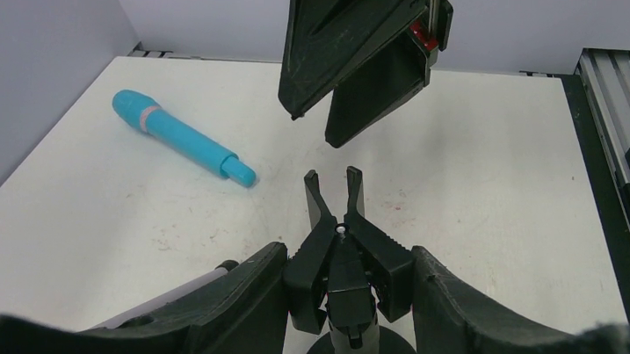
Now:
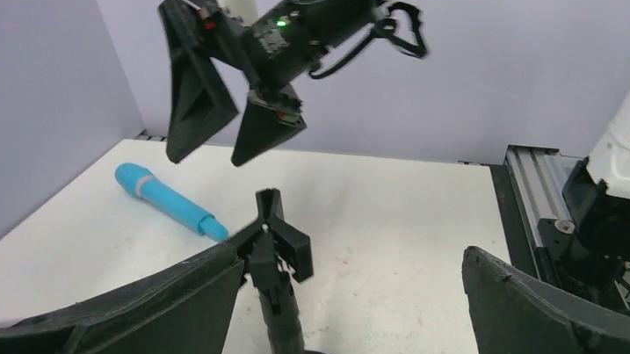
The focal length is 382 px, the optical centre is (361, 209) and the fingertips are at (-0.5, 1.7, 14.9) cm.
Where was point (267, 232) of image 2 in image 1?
[344, 237]
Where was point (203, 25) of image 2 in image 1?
out of view
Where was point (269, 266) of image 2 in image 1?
[355, 294]
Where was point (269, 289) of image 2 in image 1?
[349, 325]
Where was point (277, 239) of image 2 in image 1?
[361, 251]
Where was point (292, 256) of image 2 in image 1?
[386, 283]
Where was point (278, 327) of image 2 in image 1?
out of view
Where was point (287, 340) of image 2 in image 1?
out of view
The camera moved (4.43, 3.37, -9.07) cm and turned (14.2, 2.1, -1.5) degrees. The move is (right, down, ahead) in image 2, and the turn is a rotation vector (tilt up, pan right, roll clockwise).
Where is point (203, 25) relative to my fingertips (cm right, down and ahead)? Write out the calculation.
In image 1: out of view, so can't triangulate
Estimated depth ≈ 30.3 cm
Right of the camera ≈ -12.7 cm
Down from the camera ≈ -14.8 cm
Offset = (right, down, depth) - fingertips = (-12.7, -14.8, 30.3) - (-0.5, 1.7, 14.9) = (-12.2, -16.5, 15.4) cm
Would closing now pinch that exact spot? no
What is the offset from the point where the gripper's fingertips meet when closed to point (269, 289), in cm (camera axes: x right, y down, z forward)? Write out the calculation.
In image 1: (349, 325)
Lens distortion: small
Corrected for the turn = (349, 325) rotated by (-14.2, -2.1, 1.5) degrees = (328, 439)
Parallax in y = 439 - 289 = 150 px
Pixels from centre = 439 - 209 = 230 px
Depth = (focal length * move down - pixels from centre * move ahead) / parallax = (382 * 3.37 - 230 * (-9.07)) / 150 = (1287.34 - (-2086.1)) / 150 = 3373.44 / 150 = 22.5 cm
Right of the camera = (x - centre x) * depth / focal length = (269 - 361) * 22.5 / 382 = -5.4 cm
Down from the camera = (y - centre y) * depth / focal length = (289 - 209) * 22.5 / 382 = 4.7 cm
Offset = (right, down, depth) - fingertips = (-5.4, 4.7, 22.5) - (-0.5, 1.7, 14.9) = (-4.9, 3.0, 7.6) cm
Would closing now pinch that exact spot? no
